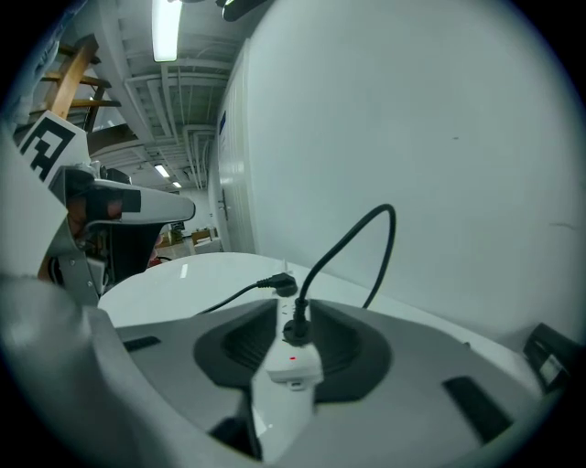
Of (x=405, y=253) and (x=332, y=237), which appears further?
(x=332, y=237)

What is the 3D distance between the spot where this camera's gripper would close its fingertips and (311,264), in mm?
285

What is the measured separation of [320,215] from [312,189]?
6.5cm

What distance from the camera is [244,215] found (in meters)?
0.804

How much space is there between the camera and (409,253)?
173 mm

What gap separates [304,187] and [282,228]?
17.8 centimetres

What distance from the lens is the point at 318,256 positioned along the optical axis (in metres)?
0.353

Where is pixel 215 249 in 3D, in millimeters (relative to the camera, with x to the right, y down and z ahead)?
(-1824, 400, 2972)

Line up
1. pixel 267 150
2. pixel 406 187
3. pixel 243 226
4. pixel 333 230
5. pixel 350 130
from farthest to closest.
pixel 243 226 > pixel 267 150 > pixel 333 230 > pixel 350 130 > pixel 406 187

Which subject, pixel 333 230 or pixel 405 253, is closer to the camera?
pixel 405 253

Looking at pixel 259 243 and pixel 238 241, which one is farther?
pixel 238 241

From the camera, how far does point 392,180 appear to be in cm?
17.5

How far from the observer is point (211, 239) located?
3.216m

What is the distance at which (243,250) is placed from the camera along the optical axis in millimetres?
1033

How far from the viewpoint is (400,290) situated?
0.624ft

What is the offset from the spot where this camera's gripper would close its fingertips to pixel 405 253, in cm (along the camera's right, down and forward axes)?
(17.9, -2.1, 7.3)

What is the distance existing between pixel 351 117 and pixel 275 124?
28.2 centimetres

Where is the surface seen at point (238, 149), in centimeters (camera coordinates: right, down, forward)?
(-31.9, -48.2, 69.7)

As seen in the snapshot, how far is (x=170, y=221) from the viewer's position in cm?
11.7

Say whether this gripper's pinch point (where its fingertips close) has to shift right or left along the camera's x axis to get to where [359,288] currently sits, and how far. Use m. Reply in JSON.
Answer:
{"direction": "right", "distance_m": 0.140}

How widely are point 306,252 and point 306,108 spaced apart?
37.7 centimetres

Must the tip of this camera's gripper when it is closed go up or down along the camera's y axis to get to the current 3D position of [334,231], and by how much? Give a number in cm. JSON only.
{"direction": "up", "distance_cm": 5.6}

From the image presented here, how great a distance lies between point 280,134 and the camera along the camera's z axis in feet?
1.201

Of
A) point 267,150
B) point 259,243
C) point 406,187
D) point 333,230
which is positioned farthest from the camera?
point 259,243

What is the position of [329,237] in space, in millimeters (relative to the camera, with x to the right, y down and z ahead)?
(80, 10, 309)

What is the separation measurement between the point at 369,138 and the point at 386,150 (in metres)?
0.037

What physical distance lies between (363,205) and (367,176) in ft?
0.160
